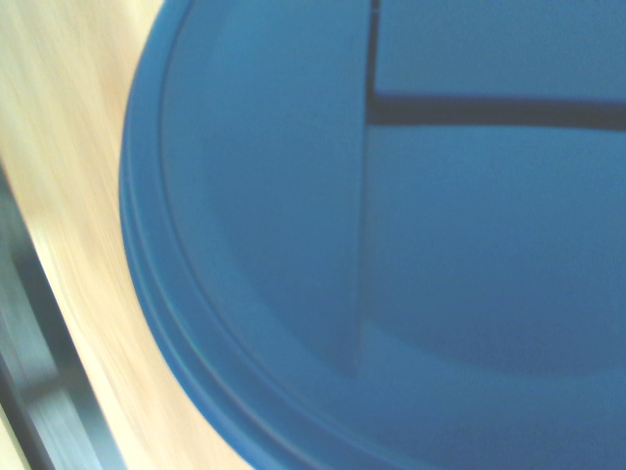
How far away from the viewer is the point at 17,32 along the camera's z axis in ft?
1.720

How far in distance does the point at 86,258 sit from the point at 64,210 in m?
0.048

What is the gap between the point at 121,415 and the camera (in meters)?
0.526

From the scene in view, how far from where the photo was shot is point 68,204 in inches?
20.85

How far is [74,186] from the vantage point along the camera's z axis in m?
0.531

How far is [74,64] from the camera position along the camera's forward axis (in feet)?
1.736

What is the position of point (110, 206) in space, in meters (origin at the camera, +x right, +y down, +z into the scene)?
(-0.183, -0.021, 0.533)

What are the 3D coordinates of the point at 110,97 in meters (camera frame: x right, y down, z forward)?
(-0.182, -0.118, 0.532)

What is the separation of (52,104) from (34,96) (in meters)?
0.016

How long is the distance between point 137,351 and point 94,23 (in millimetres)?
293

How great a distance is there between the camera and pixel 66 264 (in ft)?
1.730

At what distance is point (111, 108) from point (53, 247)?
5.24 inches

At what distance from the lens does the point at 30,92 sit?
52.9 cm

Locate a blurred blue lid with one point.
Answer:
[391,245]

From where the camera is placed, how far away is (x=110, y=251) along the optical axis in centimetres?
53.2
